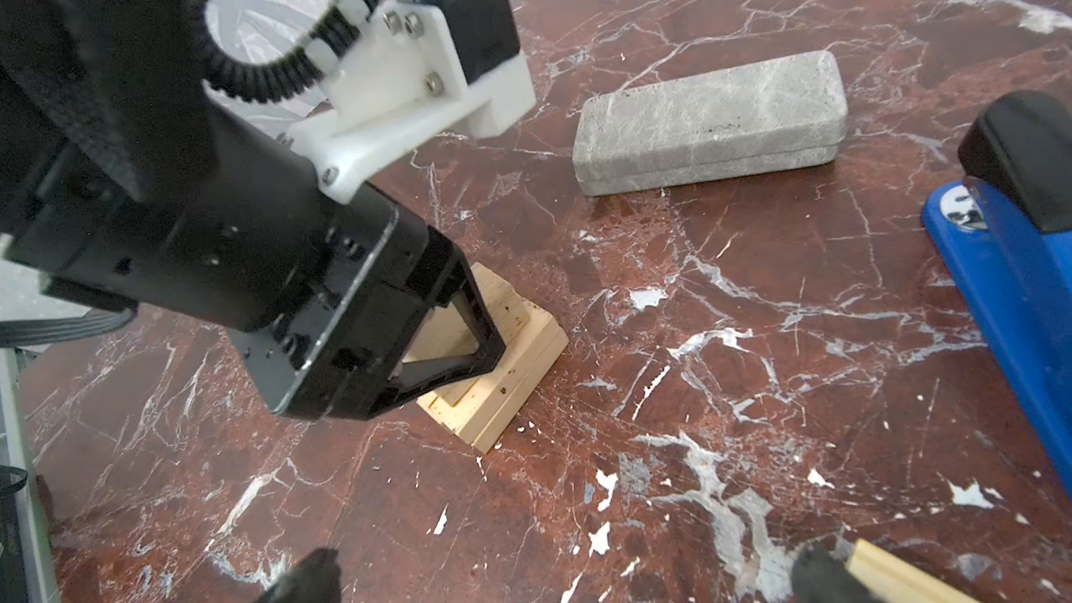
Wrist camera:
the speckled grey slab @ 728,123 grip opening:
70 mm
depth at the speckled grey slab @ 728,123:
272 mm
